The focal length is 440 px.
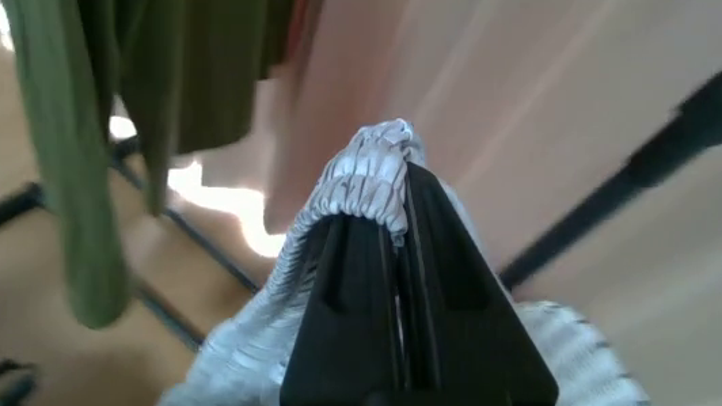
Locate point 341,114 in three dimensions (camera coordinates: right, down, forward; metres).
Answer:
(-0.029, -0.134, 0.661)

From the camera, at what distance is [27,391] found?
564 millimetres

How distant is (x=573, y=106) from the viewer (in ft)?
1.564

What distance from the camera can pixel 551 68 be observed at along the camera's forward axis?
1.525 feet

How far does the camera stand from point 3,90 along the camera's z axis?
935 mm

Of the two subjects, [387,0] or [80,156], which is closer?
[80,156]

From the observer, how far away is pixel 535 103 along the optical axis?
49.7 centimetres

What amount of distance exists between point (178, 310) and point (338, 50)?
1.781 feet

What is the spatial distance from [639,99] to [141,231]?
842mm

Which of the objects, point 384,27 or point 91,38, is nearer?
point 91,38

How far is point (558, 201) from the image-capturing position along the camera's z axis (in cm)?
56.3

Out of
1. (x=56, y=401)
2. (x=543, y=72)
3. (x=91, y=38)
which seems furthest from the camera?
(x=56, y=401)

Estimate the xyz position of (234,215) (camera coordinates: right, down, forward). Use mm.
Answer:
(-269, 26, 925)

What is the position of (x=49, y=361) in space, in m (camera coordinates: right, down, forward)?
(-0.500, 0.255, 0.691)

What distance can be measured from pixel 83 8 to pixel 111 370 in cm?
63.5

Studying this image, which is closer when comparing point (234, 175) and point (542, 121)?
point (542, 121)

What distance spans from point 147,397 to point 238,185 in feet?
1.386

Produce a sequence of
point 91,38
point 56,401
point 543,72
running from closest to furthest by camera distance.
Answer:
1. point 91,38
2. point 543,72
3. point 56,401

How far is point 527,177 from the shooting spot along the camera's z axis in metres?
0.562

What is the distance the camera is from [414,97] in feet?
1.907

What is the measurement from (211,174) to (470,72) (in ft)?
2.113

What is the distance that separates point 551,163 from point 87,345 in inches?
30.30

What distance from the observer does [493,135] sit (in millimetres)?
550
